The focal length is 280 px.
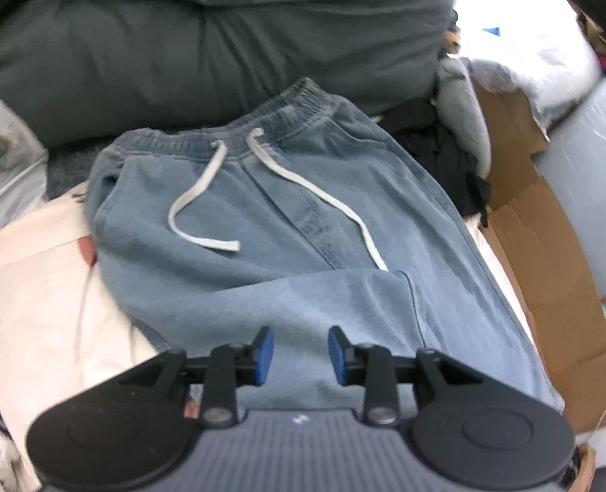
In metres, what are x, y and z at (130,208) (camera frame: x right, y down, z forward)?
(-0.182, -0.060, 0.246)

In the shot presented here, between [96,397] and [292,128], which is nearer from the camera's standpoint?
[96,397]

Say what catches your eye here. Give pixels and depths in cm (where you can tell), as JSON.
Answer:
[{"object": "dark grey pillow", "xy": [212, 57], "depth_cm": 26.9}, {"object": "white drawstring", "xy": [205, 180], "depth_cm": 30.7}, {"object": "cream printed bedsheet", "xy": [46, 288]}]

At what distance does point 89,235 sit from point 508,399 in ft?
1.11

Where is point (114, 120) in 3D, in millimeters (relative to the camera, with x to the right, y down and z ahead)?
(-246, -188, 261)

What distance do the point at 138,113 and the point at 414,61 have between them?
45.0 centimetres

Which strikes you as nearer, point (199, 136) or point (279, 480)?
point (279, 480)

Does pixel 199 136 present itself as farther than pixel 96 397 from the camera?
Yes

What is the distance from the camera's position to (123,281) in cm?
22.3

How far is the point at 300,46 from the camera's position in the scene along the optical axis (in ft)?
0.99

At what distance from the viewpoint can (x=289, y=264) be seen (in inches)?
12.04

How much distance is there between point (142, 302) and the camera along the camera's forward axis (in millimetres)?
217

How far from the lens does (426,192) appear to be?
42.7 centimetres

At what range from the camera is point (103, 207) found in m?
0.22

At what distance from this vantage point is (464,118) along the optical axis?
1.317ft

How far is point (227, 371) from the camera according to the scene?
0.265 feet

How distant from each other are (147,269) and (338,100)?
1.220ft

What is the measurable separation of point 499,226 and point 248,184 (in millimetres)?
664
